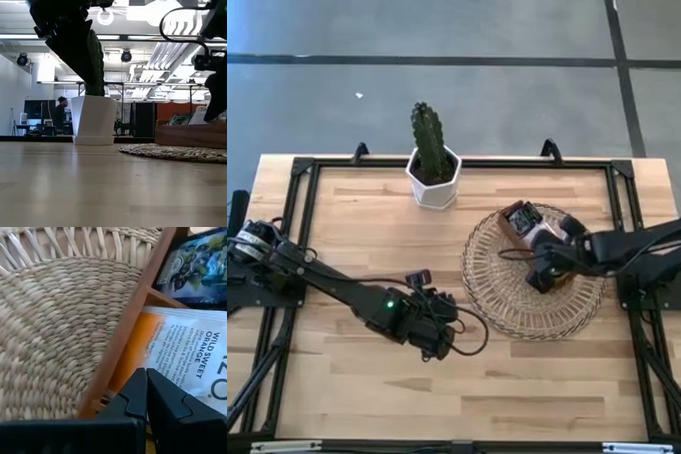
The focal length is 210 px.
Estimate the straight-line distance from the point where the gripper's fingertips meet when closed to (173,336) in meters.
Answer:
0.028

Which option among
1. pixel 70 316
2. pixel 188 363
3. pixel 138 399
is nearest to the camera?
pixel 138 399

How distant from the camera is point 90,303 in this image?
0.578ft

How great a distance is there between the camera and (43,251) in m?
0.183

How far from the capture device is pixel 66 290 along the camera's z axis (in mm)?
176

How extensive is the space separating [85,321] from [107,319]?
0.061ft

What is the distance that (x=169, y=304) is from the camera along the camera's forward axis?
12.7 cm

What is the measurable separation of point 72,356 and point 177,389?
4.10 inches

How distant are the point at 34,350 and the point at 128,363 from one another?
3.06 inches

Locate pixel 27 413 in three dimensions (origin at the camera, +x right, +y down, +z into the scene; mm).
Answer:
(-60, 52, 147)

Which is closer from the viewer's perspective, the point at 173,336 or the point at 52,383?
the point at 173,336

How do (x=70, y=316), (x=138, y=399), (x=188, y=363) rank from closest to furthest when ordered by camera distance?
(x=138, y=399) < (x=188, y=363) < (x=70, y=316)

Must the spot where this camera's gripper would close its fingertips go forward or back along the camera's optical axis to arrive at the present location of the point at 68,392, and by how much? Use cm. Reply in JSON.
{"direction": "forward", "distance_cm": 4.7}

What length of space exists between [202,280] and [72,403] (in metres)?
0.126

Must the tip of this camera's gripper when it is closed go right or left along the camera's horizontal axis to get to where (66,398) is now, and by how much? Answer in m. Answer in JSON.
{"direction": "left", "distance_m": 0.054}

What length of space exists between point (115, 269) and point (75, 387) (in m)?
0.111

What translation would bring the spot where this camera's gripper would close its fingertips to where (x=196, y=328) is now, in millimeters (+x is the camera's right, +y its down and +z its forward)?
(28, -25, 3)

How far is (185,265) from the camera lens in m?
0.139

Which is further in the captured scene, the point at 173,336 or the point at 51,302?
the point at 51,302

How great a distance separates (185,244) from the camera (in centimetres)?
14.6

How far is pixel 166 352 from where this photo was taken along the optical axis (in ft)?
0.375

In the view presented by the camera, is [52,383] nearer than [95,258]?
Yes

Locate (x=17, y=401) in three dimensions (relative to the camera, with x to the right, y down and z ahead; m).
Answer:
(-0.068, 0.043, 0.149)

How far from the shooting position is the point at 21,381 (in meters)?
0.153

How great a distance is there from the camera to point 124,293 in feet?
0.604

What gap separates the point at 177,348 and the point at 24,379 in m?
0.111

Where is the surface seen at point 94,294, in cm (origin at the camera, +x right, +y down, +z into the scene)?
(-1.6, -4.0, 17.9)
